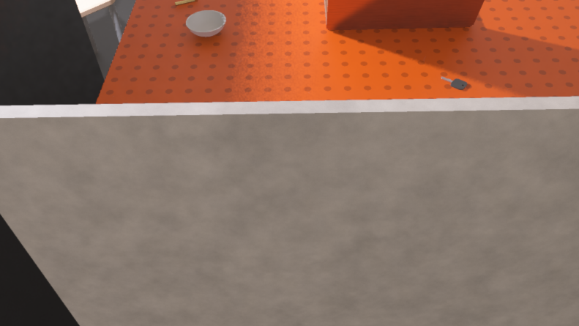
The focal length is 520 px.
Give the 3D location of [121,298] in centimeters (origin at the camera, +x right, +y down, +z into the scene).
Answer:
(-27.6, 22.2, 86.5)

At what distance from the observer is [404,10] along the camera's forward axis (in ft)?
3.54

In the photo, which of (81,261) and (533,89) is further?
(533,89)

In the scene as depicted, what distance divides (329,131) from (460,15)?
66.0 cm

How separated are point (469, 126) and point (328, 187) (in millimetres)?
182

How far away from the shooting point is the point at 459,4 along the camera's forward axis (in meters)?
1.06

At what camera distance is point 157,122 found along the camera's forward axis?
22.54 inches

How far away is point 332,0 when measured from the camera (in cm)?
105.0

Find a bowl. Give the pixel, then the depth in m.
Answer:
(206, 23), 1.158 m

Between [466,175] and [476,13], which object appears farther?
[476,13]

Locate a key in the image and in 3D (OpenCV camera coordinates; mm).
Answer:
(457, 83), at (320, -151, 998)

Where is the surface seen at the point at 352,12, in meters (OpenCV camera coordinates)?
(0.131, -0.312, 1.082)

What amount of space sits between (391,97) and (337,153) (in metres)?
0.41

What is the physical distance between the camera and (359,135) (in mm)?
585

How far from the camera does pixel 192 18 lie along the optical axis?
1.14m

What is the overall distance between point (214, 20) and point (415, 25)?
17.22 inches

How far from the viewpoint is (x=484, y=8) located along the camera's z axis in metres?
1.18

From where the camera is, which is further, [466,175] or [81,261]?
[81,261]

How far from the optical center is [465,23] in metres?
1.12
